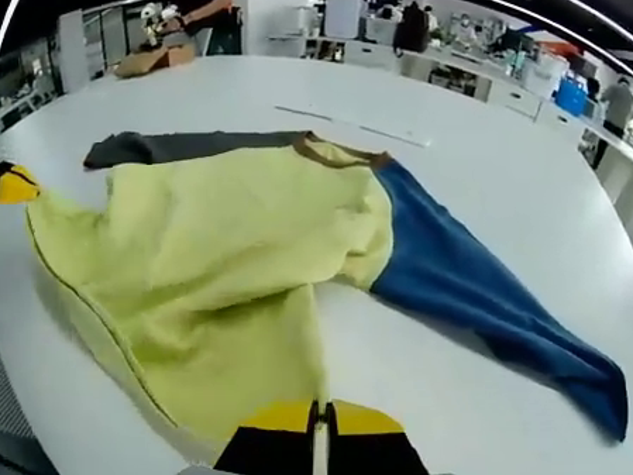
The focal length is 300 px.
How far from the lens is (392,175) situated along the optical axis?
34.1 centimetres

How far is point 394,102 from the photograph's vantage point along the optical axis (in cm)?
61.9

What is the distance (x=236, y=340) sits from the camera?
168 mm

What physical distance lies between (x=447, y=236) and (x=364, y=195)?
0.092 m

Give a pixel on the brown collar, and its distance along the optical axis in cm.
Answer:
(333,151), 37.9 cm

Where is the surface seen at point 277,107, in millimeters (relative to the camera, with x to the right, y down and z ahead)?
(-75, -250, 532)

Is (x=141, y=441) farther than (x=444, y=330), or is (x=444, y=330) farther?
(x=444, y=330)

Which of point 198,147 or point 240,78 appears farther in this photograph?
point 240,78

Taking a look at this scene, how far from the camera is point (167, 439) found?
0.419ft

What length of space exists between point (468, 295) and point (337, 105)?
469 mm

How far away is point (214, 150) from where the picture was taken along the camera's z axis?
1.244ft

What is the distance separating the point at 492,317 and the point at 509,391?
0.058 m

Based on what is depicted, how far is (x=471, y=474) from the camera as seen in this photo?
11.8 cm

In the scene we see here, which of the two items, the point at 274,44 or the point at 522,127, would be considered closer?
the point at 522,127

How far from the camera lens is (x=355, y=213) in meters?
0.271

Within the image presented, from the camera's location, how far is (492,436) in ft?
0.445

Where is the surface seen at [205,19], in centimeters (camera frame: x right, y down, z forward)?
(-55.6, -112.6, 114.0)

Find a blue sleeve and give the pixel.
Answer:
(488,296)

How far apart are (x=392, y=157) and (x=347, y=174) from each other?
0.103 m
